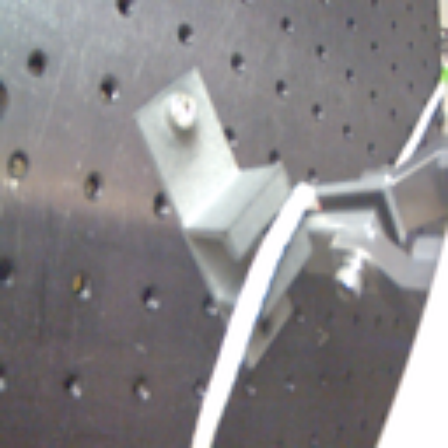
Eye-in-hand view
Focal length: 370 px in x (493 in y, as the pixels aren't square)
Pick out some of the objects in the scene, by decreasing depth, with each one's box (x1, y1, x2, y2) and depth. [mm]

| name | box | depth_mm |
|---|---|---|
| silver screw | [168, 94, 196, 133] | 118 |
| grey metal bracket | [136, 70, 312, 368] | 116 |

